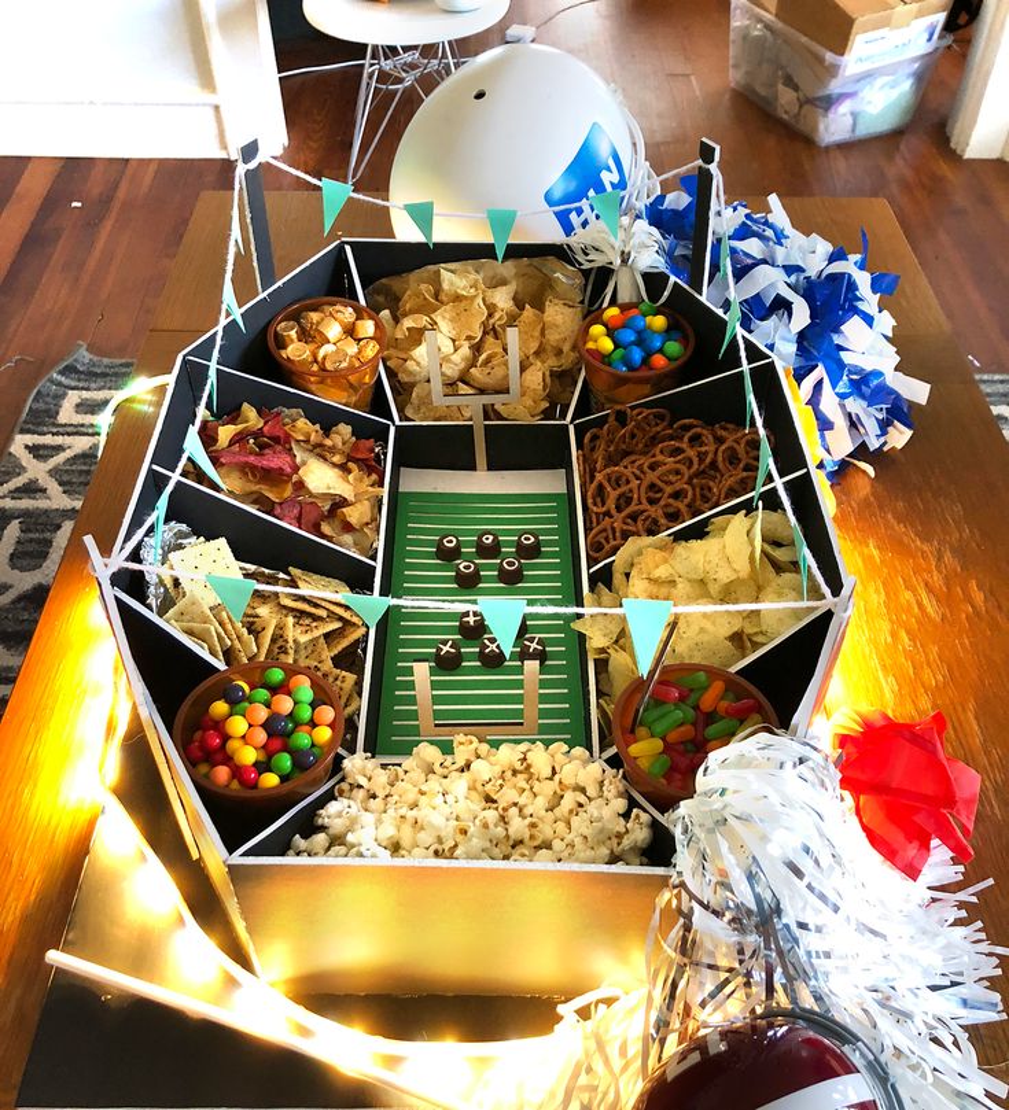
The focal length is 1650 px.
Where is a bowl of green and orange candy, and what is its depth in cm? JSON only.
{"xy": [682, 726], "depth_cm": 117.4}
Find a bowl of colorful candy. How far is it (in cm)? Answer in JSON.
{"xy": [260, 734], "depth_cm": 116.5}
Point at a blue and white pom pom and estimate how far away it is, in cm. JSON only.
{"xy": [807, 319], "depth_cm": 157.2}
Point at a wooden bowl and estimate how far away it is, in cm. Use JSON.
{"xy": [275, 792], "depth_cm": 113.8}
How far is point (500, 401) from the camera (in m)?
1.56
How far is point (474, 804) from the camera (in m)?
1.14
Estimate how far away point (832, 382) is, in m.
1.56
